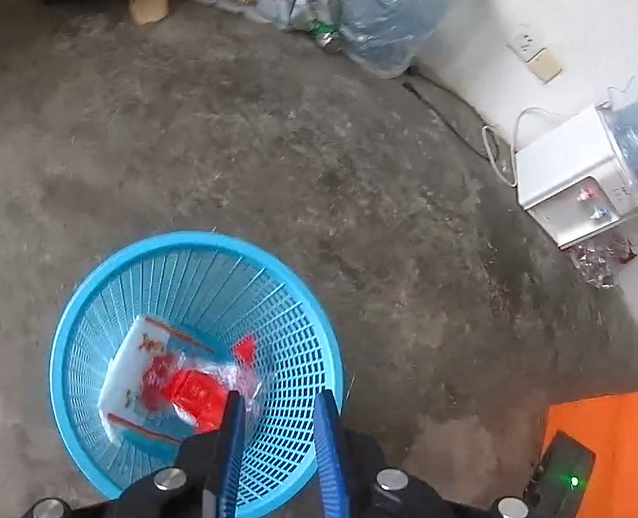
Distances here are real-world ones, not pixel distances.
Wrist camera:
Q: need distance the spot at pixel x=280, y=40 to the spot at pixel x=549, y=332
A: approximately 1029 mm
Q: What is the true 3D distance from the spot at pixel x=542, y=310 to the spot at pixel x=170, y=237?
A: approximately 1012 mm
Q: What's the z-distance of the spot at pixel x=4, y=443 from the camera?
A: approximately 344 mm
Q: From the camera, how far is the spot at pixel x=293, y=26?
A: approximately 850 mm
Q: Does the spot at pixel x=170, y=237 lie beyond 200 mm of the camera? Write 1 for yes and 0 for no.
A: 1
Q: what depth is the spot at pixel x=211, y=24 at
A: approximately 772 mm
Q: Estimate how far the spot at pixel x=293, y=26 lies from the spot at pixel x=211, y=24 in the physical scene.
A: approximately 199 mm
